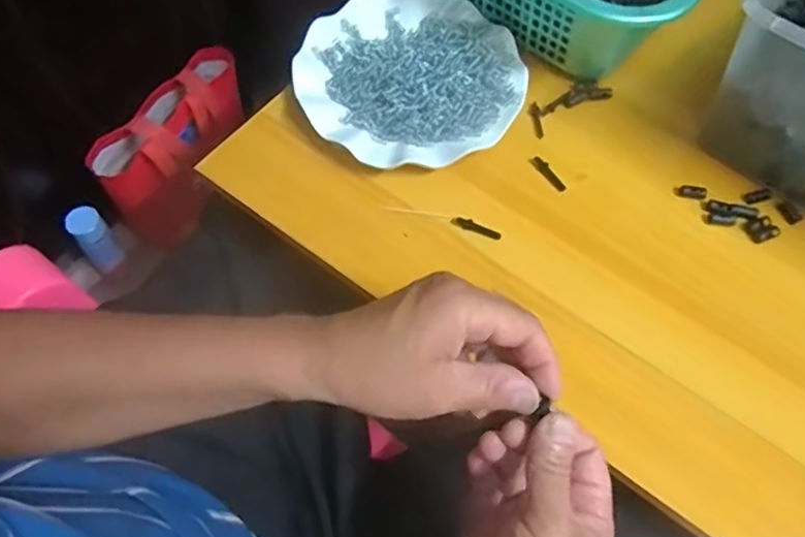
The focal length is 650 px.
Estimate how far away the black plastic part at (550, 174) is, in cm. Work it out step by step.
Endpoints: (533, 157), (565, 190)
Actual size: about 3.6 cm
Apparent size = sqrt((565 - 533)^2 + (190 - 157)^2) = 46 px
Distance = focal length * actual size / apparent size = 650 * 3.6 / 46 = 50.9 cm
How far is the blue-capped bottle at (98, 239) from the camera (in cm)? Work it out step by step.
Endpoints: (72, 209), (116, 267)
Actual size: about 10.0 cm
Apparent size = sqrt((116 - 72)^2 + (267 - 209)^2) = 73 px
Distance = focal length * actual size / apparent size = 650 * 10.0 / 73 = 89.0 cm
